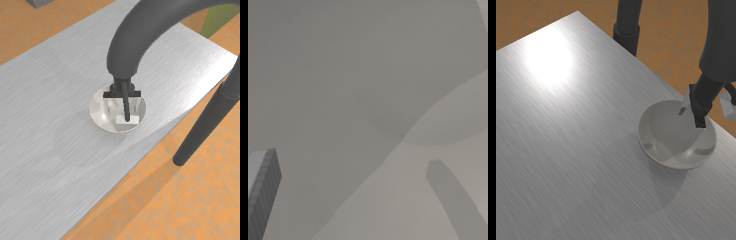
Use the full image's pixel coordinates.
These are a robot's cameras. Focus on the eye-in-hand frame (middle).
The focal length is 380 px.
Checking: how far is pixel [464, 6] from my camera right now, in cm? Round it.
approx. 15 centimetres
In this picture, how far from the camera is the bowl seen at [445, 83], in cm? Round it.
approx. 17 centimetres
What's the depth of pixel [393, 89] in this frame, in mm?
approx. 170 millimetres
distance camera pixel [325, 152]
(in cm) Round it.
approx. 18 centimetres
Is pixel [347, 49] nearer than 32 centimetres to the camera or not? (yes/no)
yes
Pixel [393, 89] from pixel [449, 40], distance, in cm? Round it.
approx. 3 centimetres
